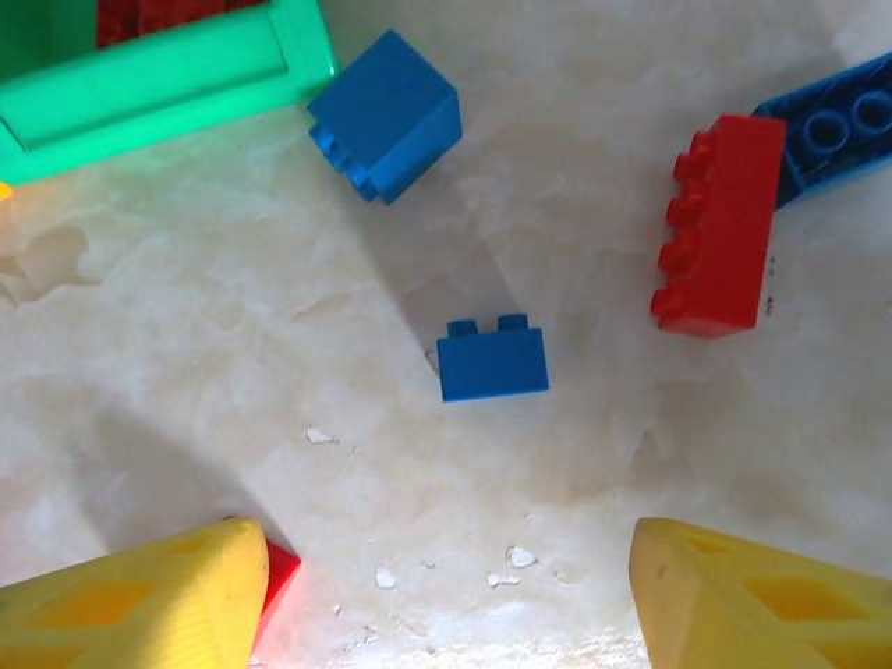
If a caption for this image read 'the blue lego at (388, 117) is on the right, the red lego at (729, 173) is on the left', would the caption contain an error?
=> yes
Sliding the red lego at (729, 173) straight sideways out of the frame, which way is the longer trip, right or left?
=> left
